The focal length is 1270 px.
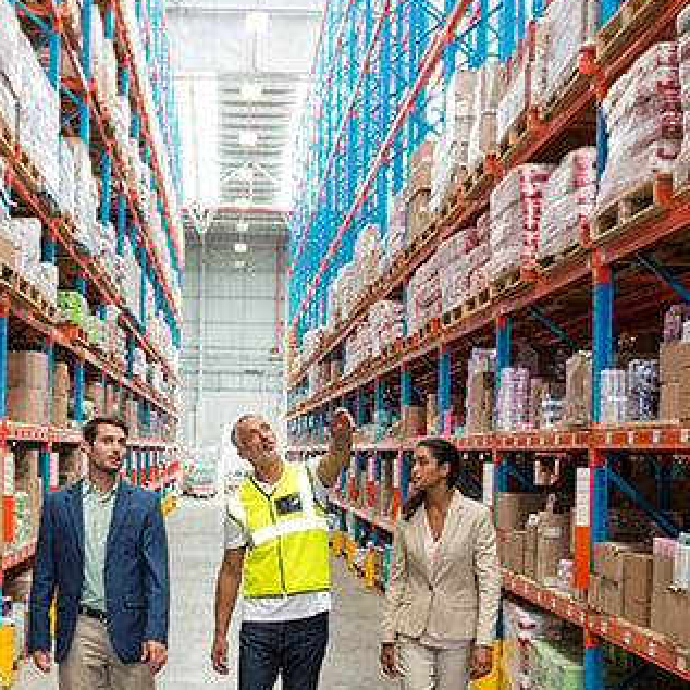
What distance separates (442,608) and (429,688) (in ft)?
1.19

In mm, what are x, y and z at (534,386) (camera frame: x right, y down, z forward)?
(1307, 300, 8964)

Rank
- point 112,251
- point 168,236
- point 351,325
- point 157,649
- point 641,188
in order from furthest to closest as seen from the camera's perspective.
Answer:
point 168,236
point 351,325
point 112,251
point 641,188
point 157,649

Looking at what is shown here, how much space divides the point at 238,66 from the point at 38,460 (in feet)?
69.0

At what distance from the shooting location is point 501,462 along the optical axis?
31.7 ft

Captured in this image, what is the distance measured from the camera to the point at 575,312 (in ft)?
36.6

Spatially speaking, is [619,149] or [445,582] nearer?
[445,582]

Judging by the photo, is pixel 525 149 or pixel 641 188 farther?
pixel 525 149

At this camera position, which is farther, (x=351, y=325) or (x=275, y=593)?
(x=351, y=325)

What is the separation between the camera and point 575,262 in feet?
25.1

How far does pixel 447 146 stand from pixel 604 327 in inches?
183

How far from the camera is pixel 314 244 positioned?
30.3 m

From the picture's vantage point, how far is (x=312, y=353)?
86.3 ft

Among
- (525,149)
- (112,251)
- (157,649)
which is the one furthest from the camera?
(112,251)

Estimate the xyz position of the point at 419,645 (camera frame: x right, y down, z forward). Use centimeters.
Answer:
(33, 132, 550)

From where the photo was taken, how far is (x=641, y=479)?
8735 mm

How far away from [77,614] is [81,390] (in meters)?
8.34

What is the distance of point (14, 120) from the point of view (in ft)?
28.8

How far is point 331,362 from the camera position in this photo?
79.2 feet

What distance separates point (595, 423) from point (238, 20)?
2509cm

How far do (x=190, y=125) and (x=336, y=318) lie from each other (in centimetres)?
1587

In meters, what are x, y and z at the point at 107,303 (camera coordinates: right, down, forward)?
(-2.92, -0.50, 15.64)

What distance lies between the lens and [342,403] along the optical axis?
893 inches
